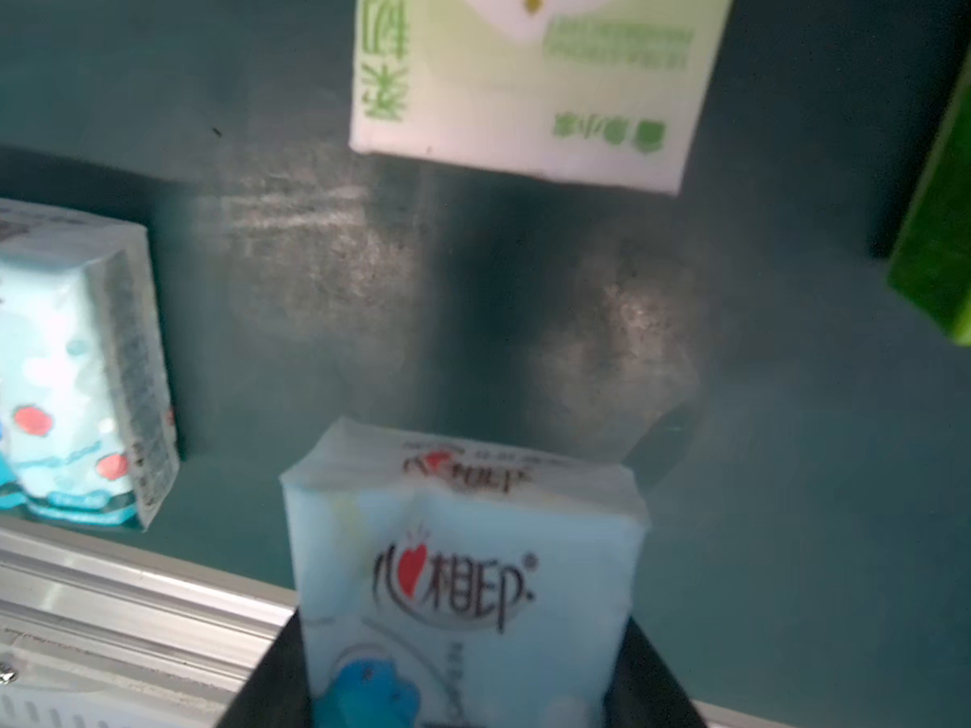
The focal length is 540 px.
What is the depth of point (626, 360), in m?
0.129
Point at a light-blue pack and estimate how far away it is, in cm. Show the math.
Location: (461, 605)
Edges: (301, 628), (625, 628)
Apparent span = 625 − 301 = 324 px
Actual span ≈ 4.3 cm
Distance from the camera = focal length × actual span ÷ apparent span = 540 × 4.3 ÷ 324 = 7.2 cm
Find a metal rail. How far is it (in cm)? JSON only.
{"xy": [101, 580], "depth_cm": 19.0}
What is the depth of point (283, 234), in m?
0.125
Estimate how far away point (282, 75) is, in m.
0.110
